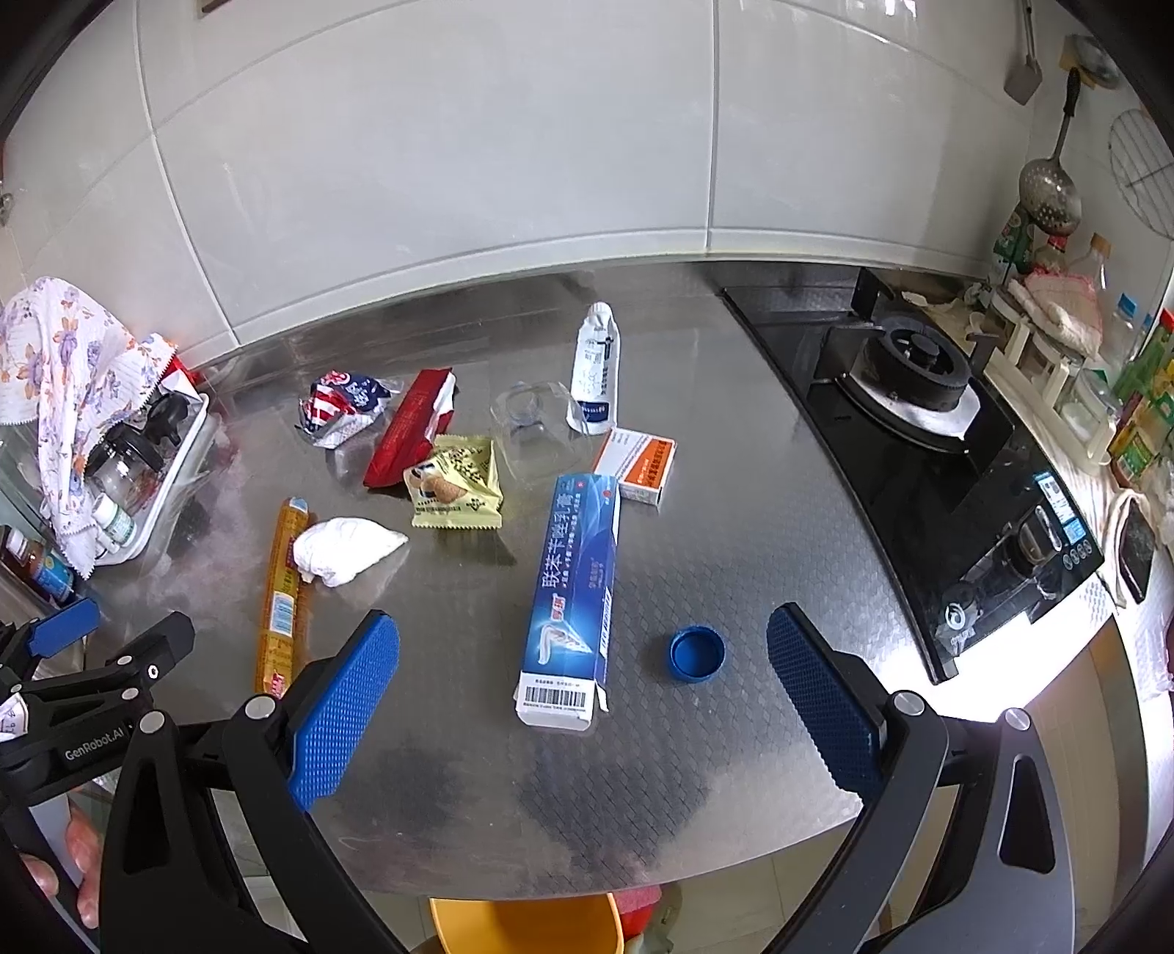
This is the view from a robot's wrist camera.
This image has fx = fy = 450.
Q1. A helper must lay a rope straight from the camera to one object. Which requires the longest rope, the white tube or the blue bottle cap at (698, 652)?
A1. The white tube

Q2. Ranked by vertical place in the image, with rank 1 nearest the top edge, which of the blue bottle cap at (698, 652) or the white tube has the higher-numbered rank?
A2. The blue bottle cap

